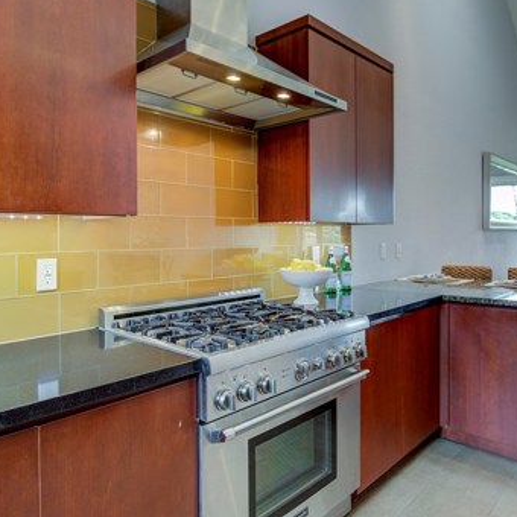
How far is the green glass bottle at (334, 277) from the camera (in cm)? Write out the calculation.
Endpoints: (332, 248), (331, 297)
Real span ~ 27.7 cm
Span in pixels = sqrt((332 - 331)**2 + (297 - 248)**2) = 49 px
Focal length ~ 480 px
Depth = focal length * real span / span in pixels = 480 * 27.7 / 49 = 271.3 cm
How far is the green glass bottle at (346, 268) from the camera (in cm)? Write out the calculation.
Endpoints: (346, 247), (345, 294)
Real span ~ 28.4 cm
Span in pixels = sqrt((346 - 345)**2 + (294 - 247)**2) = 47 px
Depth = focal length * real span / span in pixels = 480 * 28.4 / 47 = 290.0 cm
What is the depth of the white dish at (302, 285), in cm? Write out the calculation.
Endpoints: (279, 273), (331, 273)
Real span ~ 25.1 cm
Span in pixels = 331 - 279 = 52 px
Depth = focal length * real span / span in pixels = 480 * 25.1 / 52 = 231.7 cm
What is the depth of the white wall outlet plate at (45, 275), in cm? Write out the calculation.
Endpoints: (46, 258), (46, 292)
Real span ~ 11.6 cm
Span in pixels = 292 - 258 = 34 px
Depth = focal length * real span / span in pixels = 480 * 11.6 / 34 = 163.8 cm
